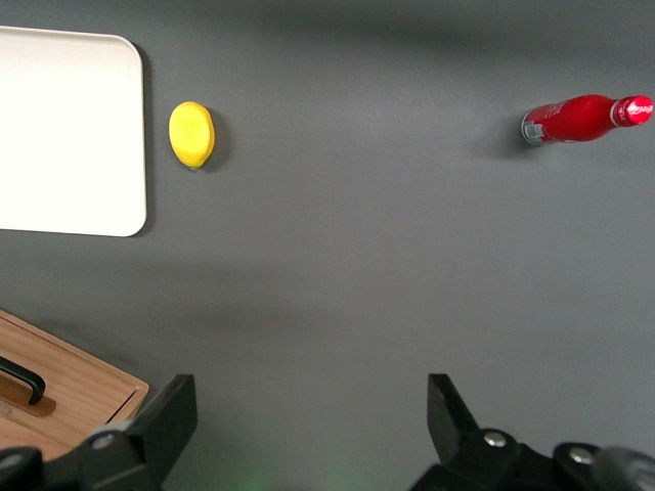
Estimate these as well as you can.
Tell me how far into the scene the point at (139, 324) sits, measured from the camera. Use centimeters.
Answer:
Approximately 60.8 cm
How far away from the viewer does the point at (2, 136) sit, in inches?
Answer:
Approximately 21.5 in
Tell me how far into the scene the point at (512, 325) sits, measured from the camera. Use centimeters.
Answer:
Approximately 62.4 cm
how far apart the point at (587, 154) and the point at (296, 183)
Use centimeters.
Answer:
Approximately 43.0 cm
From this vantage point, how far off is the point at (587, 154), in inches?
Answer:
Approximately 22.6 in
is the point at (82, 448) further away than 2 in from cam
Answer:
Yes
